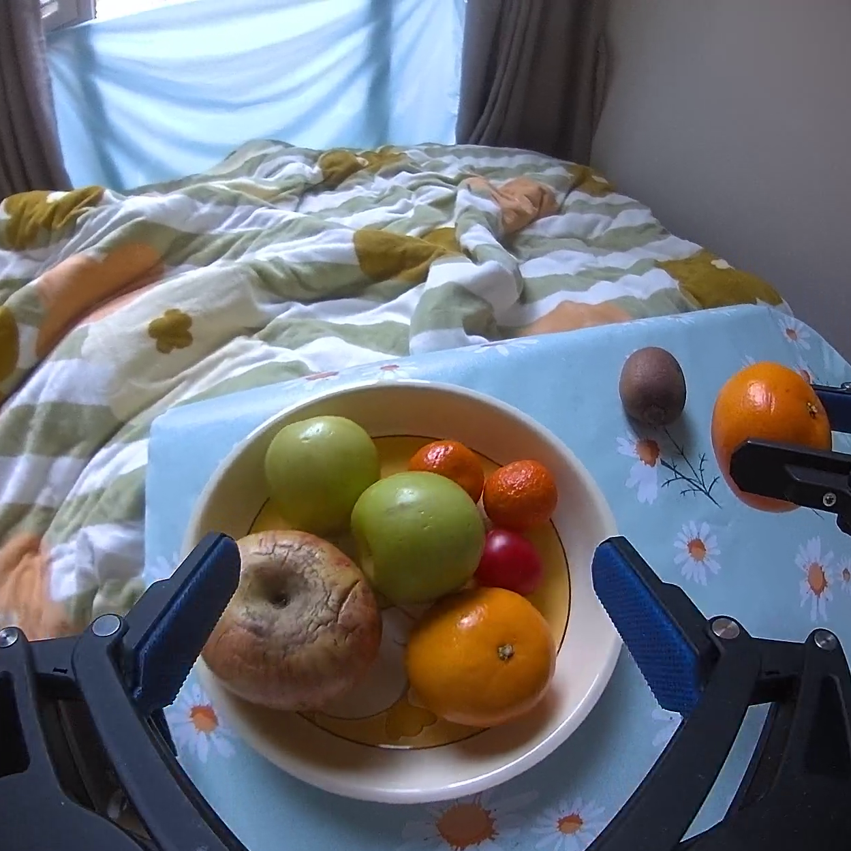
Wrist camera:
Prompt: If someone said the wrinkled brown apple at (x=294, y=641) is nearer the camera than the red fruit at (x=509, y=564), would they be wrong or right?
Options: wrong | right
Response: right

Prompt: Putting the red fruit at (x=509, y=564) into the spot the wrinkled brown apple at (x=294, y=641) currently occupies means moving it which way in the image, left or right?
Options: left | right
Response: left

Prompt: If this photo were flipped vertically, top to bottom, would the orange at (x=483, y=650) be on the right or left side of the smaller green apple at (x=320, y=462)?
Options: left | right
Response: right

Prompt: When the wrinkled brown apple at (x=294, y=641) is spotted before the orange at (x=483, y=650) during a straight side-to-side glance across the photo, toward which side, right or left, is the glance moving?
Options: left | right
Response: right

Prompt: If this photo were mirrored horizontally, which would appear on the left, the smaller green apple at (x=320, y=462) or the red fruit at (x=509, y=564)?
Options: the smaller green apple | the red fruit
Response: the red fruit

